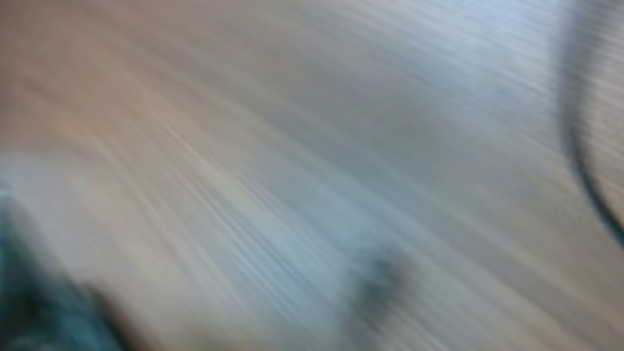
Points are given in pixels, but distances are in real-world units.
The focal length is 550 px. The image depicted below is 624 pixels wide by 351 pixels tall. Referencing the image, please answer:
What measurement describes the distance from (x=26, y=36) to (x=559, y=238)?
0.579 meters

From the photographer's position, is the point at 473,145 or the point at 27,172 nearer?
the point at 473,145

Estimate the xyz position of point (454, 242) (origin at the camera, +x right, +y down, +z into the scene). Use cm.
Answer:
(6.8, 3.2, 25.7)

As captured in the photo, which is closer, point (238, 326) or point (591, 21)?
point (591, 21)

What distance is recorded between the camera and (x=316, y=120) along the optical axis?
0.313 m

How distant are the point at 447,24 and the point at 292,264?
167 millimetres

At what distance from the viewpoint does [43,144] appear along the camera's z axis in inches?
23.33

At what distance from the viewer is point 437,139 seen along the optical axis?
0.853 feet

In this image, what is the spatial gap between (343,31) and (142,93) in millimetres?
210

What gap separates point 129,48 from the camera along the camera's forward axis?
0.451 meters

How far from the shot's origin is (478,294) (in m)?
0.250

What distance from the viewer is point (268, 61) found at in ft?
1.109

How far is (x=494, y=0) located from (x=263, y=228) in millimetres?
193

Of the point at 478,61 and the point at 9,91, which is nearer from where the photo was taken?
the point at 478,61

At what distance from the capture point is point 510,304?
239 millimetres

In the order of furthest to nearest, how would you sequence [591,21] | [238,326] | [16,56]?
[16,56] > [238,326] > [591,21]

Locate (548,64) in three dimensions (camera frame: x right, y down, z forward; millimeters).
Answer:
(97, -45, 221)

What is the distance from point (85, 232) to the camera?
1.769ft

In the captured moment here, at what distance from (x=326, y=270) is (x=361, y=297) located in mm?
28

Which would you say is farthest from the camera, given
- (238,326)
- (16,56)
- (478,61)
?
(16,56)

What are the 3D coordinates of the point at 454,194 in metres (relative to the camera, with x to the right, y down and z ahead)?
(0.067, 0.009, 0.255)

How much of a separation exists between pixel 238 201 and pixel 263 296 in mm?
65

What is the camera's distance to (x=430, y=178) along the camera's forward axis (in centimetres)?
26.4
